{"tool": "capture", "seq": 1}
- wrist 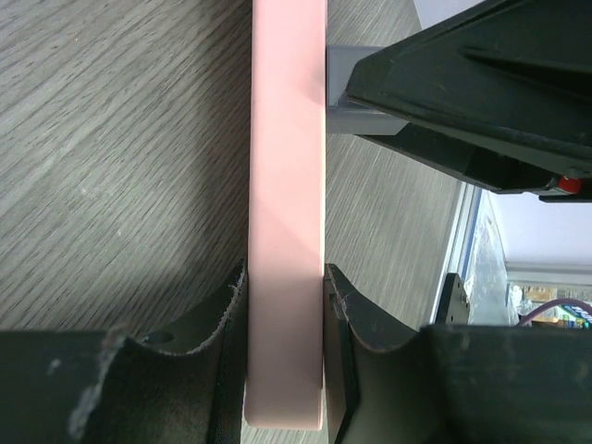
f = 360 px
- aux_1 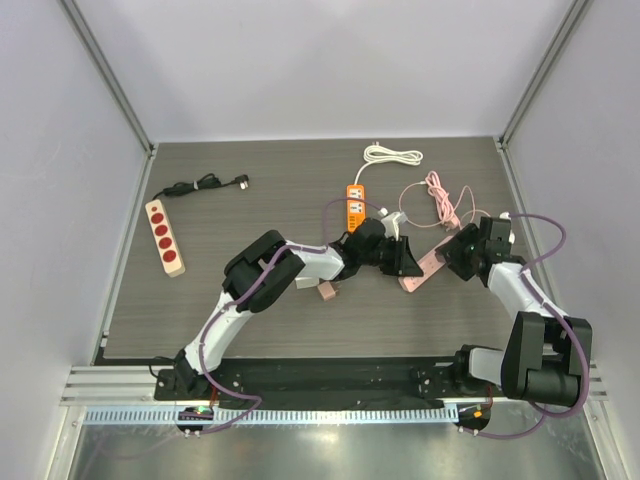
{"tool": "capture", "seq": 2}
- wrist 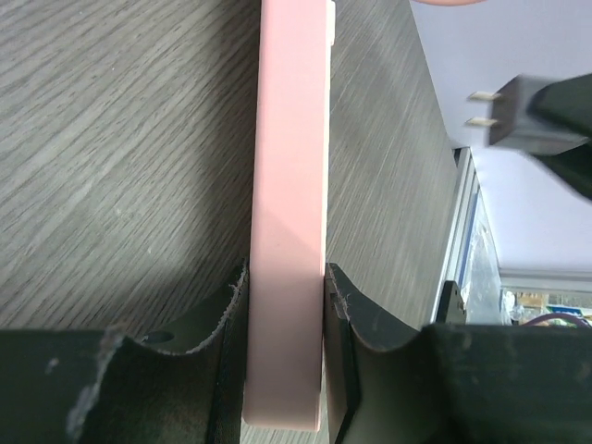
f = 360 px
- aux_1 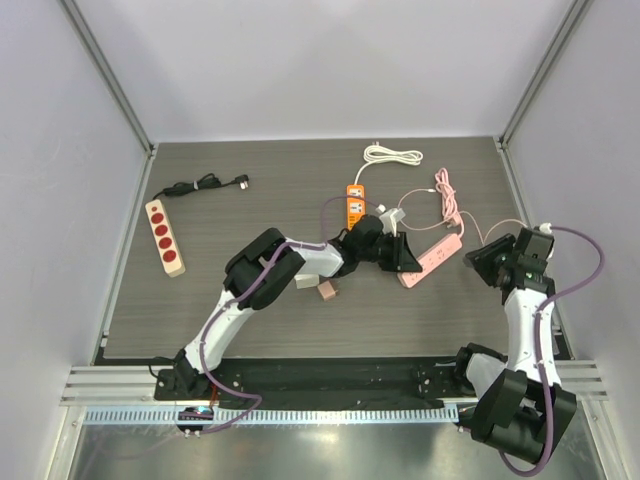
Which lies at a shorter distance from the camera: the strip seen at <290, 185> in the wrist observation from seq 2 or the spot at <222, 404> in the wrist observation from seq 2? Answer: The spot at <222, 404> in the wrist observation from seq 2
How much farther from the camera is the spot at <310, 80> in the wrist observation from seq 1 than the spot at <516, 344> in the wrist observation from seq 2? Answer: 9.7 cm
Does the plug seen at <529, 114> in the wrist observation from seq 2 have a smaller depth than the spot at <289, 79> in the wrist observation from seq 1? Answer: No
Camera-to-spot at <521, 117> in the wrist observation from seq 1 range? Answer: 10.9 cm
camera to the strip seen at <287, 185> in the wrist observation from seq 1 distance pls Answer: 12.9 cm
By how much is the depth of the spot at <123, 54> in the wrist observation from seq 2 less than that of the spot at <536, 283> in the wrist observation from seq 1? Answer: 51.5 cm
